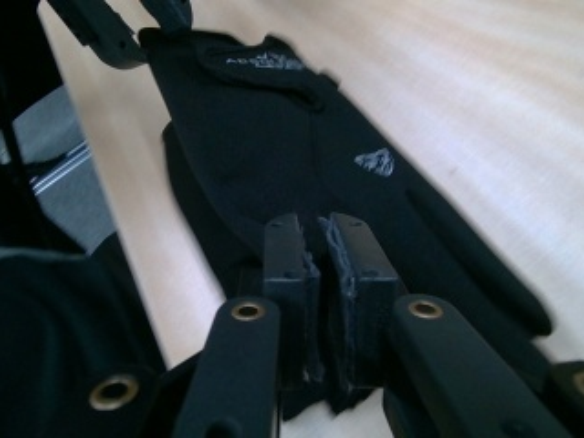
How far into the scene is the glove at column 323, row 172, counting from the camera (centimetres)? Leave out the unit. Answer: 18.8
I want to know how far pixel column 581, row 66 is from the camera. Use centimetres. Leave out the unit. Answer: 18.0
the depth at pixel column 364, row 123 (centimetres)? Leave out the unit. Answer: 20.2
Tell me how far into the scene pixel column 424, row 90 sits, measured from the camera. Use centimetres. Leave out the unit. Answer: 20.2
Measure the glove at column 323, row 172 to pixel column 214, row 187, straight line. Use centimetres. Leave out the unit. Answer: 5.1
Can you tell if pixel column 302, row 125 is more than 40 centimetres away from the camera? Answer yes or no. Answer: no
what's the real distance pixel column 424, row 90 to pixel column 364, row 123
Use centimetres. Leave out the unit. Answer: 3.4
